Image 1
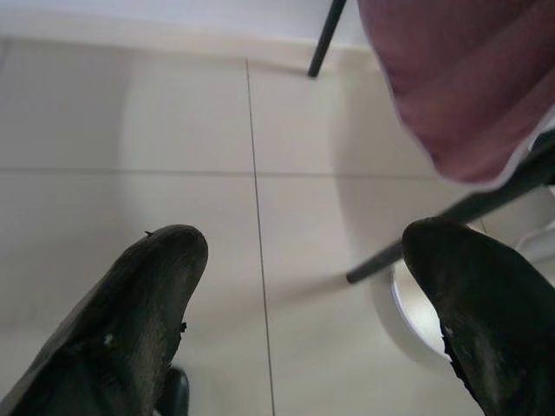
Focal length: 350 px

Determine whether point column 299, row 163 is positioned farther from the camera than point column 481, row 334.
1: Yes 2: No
1: Yes
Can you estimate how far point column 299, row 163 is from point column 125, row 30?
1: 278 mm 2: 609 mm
2: 609 mm
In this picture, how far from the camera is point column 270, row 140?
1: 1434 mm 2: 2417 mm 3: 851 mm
3: 851 mm
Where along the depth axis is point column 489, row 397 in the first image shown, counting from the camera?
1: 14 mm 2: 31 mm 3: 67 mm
3: 67 mm
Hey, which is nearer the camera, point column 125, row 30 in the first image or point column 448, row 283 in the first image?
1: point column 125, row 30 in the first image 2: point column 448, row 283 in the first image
2: point column 448, row 283 in the first image
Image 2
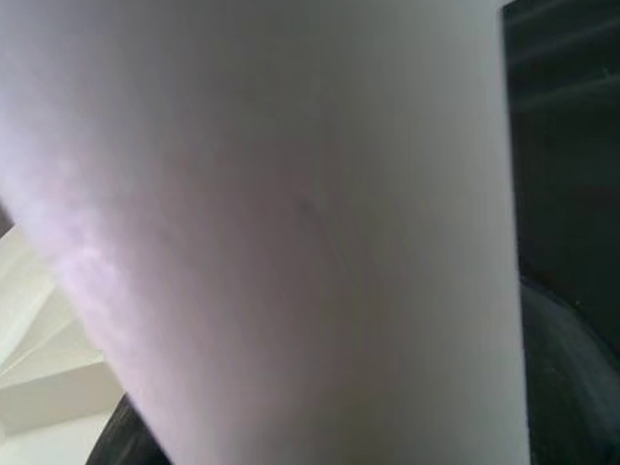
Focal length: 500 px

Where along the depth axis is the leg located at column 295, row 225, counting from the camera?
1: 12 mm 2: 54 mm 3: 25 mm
2: 54 mm
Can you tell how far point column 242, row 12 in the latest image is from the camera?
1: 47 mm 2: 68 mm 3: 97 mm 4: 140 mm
1: 47 mm
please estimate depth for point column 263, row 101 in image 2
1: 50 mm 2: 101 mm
1: 50 mm
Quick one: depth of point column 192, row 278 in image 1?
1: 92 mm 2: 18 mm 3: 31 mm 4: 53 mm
1: 92 mm
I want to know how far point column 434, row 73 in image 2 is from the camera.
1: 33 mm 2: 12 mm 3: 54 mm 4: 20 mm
3: 54 mm
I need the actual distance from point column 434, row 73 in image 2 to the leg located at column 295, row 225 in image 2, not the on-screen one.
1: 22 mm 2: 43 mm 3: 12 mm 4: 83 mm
1: 22 mm
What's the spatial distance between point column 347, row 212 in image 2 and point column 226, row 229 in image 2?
13 mm
